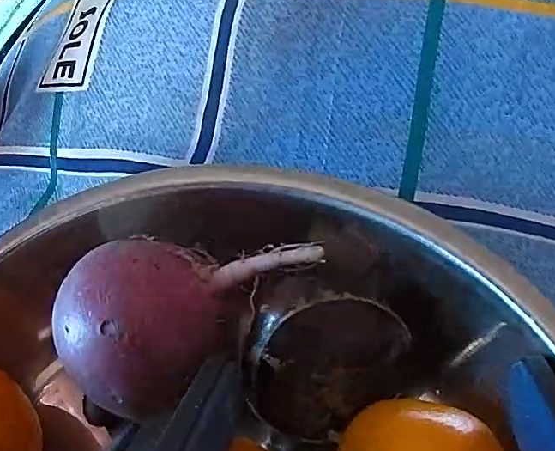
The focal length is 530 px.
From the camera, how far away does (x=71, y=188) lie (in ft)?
0.71

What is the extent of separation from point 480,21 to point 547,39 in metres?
0.02

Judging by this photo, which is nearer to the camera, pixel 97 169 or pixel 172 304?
pixel 172 304

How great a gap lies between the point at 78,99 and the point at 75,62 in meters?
0.02

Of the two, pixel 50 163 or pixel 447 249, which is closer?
pixel 447 249

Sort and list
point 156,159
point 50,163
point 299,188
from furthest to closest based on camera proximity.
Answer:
1. point 50,163
2. point 156,159
3. point 299,188

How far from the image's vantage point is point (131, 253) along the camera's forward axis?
132 millimetres

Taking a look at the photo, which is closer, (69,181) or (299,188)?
(299,188)

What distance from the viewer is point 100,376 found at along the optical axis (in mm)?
121

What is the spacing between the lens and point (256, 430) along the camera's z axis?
5.14 inches

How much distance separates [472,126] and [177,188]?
3.95 inches

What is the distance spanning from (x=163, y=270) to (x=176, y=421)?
46 millimetres

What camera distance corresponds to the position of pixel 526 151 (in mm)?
164

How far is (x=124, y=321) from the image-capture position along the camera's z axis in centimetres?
12.1

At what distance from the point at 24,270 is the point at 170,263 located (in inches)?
2.66

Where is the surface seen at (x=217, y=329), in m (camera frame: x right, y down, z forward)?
(-0.015, 0.025, 0.126)

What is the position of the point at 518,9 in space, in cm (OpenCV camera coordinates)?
(8.2, -7.7, 16.0)

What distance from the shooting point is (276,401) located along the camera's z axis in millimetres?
124

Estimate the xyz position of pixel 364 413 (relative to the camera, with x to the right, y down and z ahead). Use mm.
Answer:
(19, 44, 117)

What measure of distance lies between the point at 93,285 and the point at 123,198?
43 mm

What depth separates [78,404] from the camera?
0.16 m

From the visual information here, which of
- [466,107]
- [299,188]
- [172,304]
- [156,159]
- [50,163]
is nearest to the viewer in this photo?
[172,304]

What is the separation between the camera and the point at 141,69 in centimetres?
20.9
